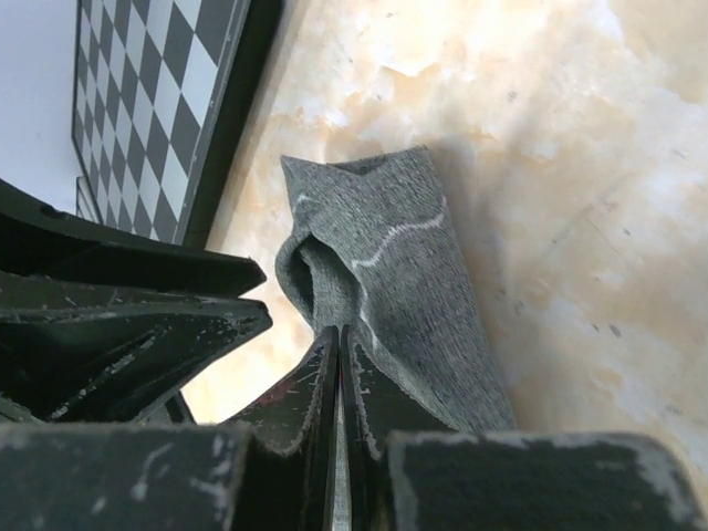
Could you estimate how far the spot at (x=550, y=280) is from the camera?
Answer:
Roughly 13cm
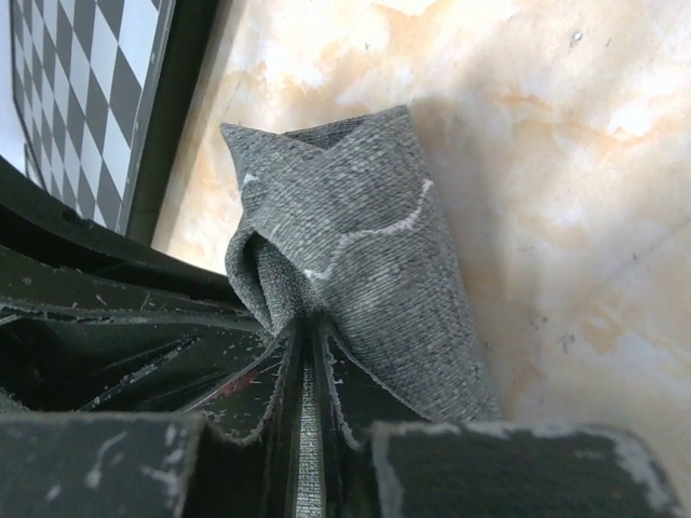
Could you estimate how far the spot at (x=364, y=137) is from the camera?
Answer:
Roughly 11cm
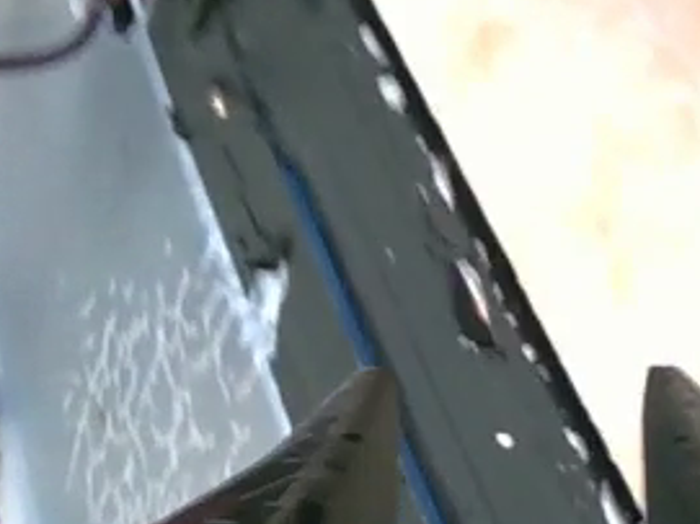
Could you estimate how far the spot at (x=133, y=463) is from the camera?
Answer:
Roughly 51cm
